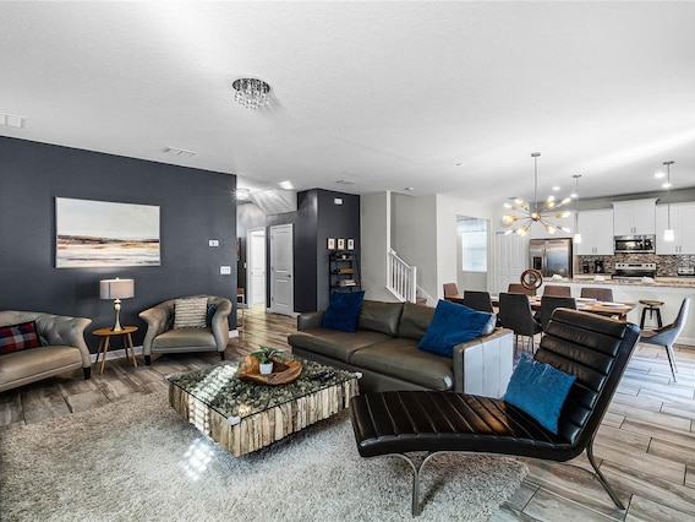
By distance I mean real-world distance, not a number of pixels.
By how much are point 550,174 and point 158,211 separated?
19.5ft

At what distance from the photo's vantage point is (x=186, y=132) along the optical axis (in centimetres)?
405

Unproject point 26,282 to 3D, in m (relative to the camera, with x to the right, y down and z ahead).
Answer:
(-3.65, 0.24, 4.27)

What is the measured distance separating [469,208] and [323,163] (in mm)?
4615

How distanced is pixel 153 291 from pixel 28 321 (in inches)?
57.9

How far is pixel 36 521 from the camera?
72.7 inches

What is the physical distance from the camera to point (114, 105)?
3.32m

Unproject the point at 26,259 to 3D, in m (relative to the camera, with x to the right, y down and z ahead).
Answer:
(-3.64, -0.02, 4.27)

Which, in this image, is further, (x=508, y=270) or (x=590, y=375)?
(x=508, y=270)

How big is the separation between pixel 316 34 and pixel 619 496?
3121 millimetres

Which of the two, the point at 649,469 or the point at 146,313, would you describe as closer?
the point at 649,469

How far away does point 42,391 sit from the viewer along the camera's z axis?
363 cm

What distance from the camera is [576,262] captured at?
28.1 feet

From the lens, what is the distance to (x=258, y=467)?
91.1 inches

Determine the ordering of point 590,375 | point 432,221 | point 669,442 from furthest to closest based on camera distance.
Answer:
1. point 432,221
2. point 669,442
3. point 590,375

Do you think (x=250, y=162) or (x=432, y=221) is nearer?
(x=250, y=162)

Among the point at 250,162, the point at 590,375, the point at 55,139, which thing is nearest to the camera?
the point at 590,375

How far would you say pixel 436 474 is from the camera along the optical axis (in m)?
2.22

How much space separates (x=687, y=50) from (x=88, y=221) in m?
5.91

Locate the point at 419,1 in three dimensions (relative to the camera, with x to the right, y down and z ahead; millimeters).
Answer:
(375, -1355, 1985)

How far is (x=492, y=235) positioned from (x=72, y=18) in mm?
9059

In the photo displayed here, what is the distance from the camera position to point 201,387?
8.92 feet

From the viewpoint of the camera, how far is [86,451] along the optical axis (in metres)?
2.50
